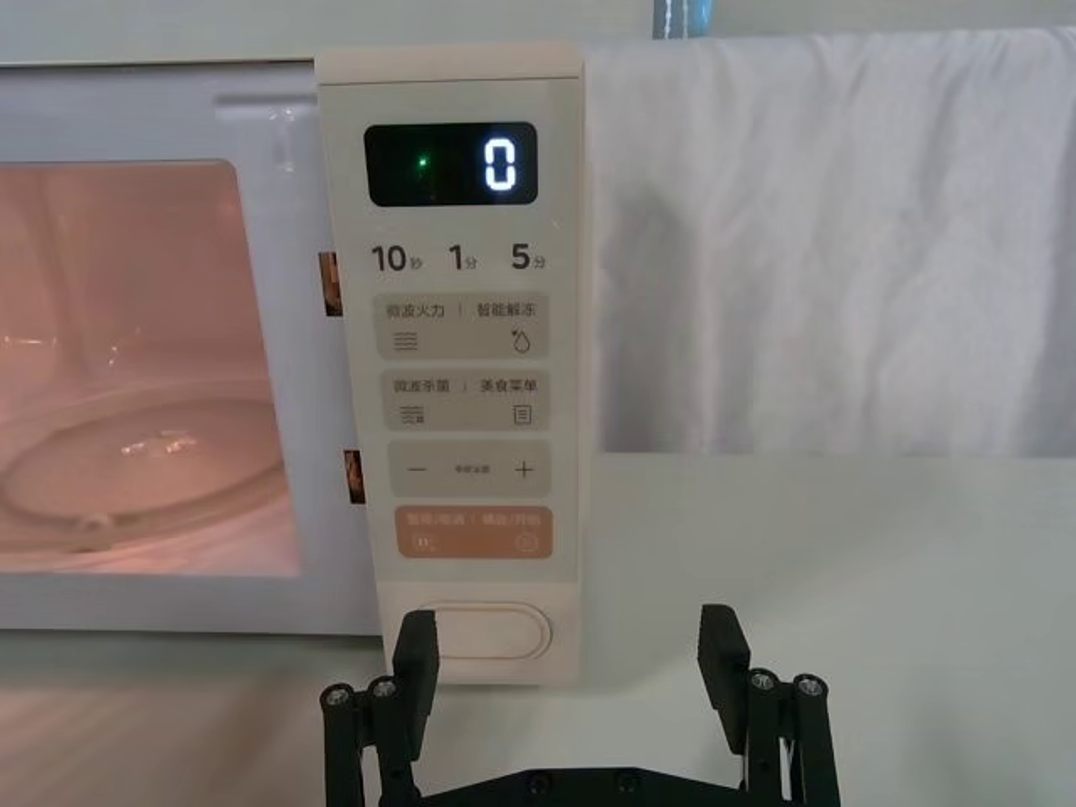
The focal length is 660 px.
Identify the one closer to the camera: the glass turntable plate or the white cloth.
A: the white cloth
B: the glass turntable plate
B
